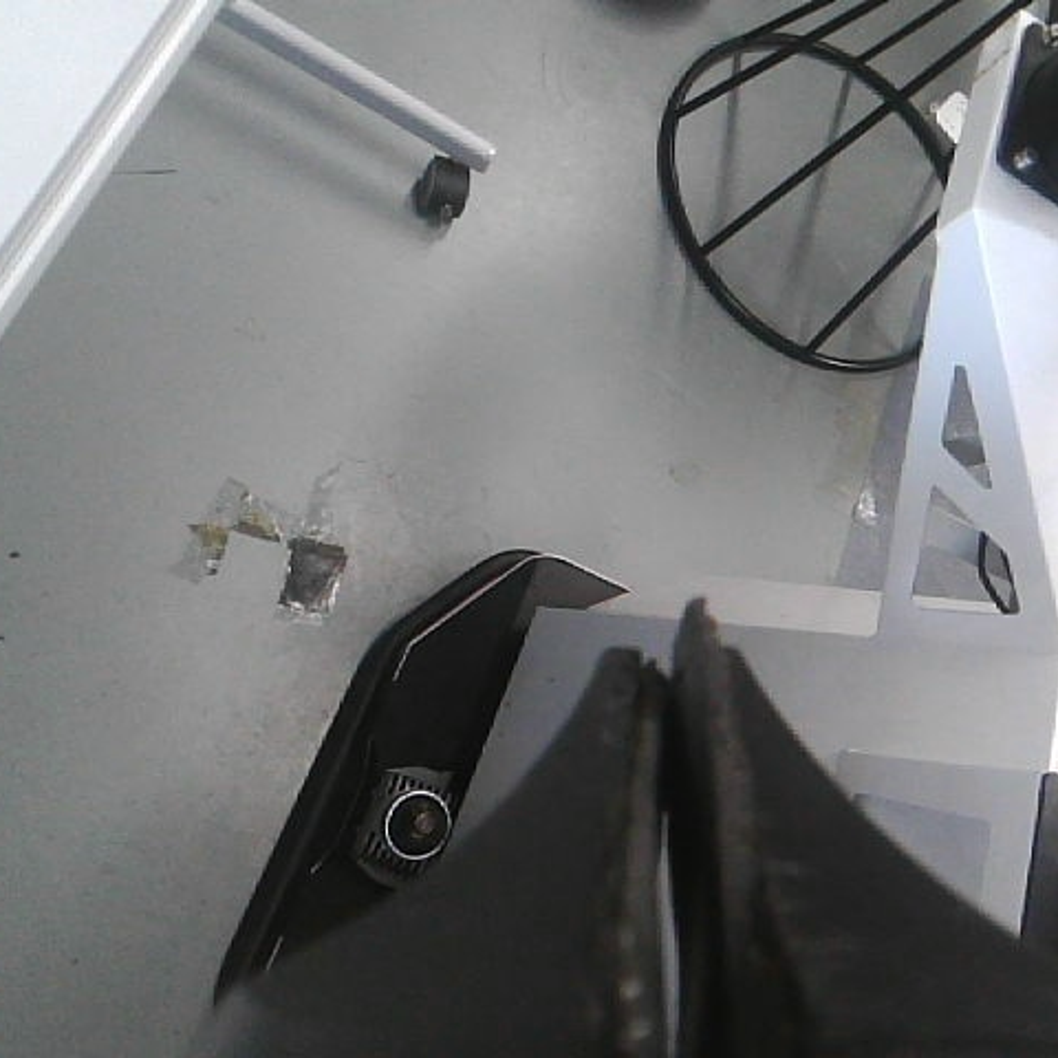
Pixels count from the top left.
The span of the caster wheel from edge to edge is 5.1 cm.
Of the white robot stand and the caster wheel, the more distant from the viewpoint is the caster wheel.
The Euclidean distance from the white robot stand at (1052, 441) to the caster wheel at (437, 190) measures 74.1 cm.
